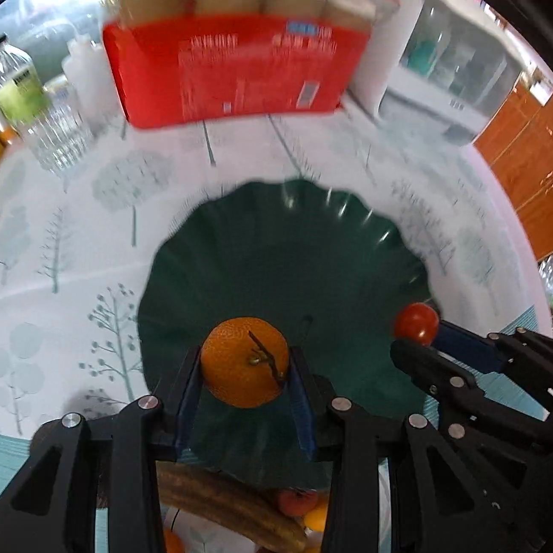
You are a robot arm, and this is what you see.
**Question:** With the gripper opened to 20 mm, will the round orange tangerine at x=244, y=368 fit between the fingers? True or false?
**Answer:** False

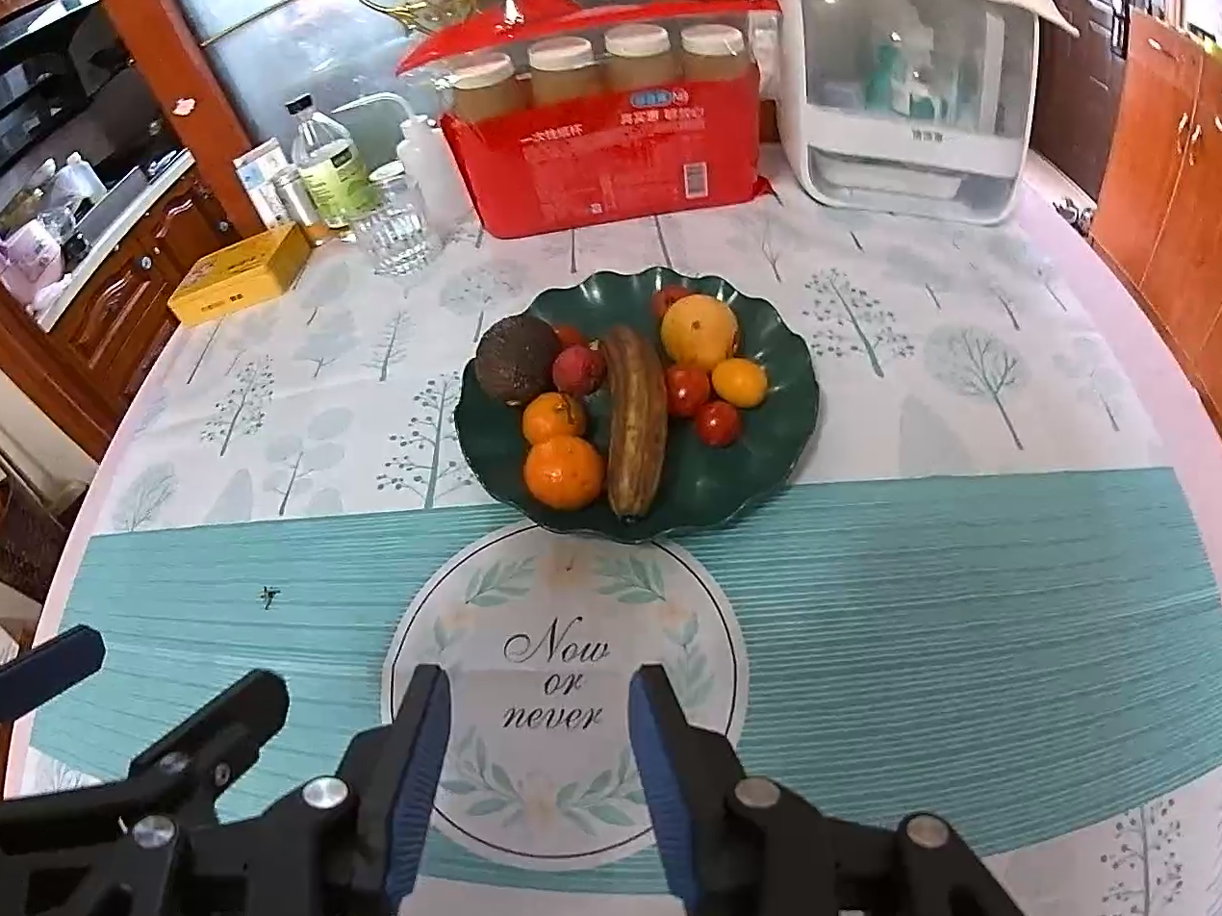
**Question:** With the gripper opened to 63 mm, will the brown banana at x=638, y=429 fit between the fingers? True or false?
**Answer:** True

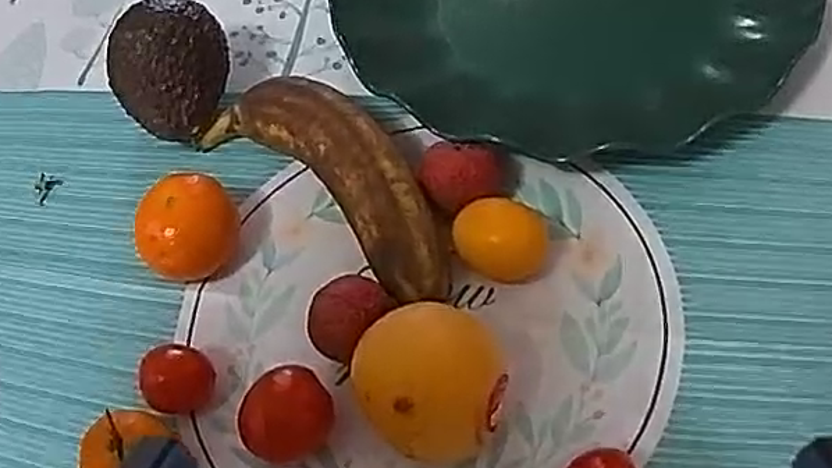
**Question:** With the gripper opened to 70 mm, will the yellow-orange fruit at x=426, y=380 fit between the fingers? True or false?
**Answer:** True

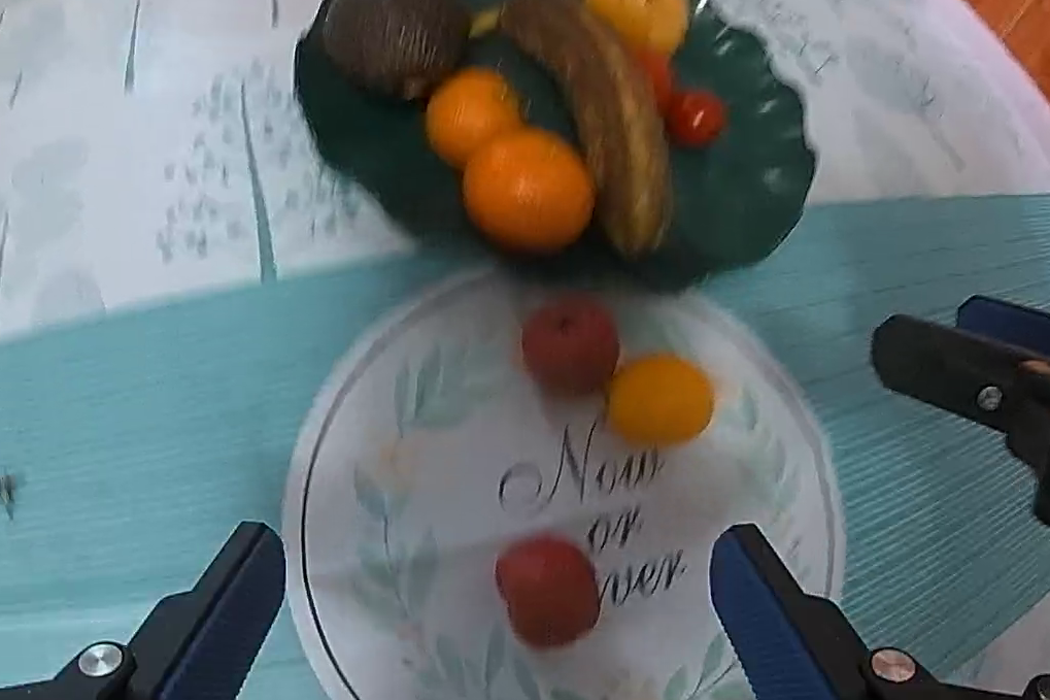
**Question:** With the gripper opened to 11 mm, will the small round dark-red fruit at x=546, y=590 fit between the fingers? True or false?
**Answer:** False

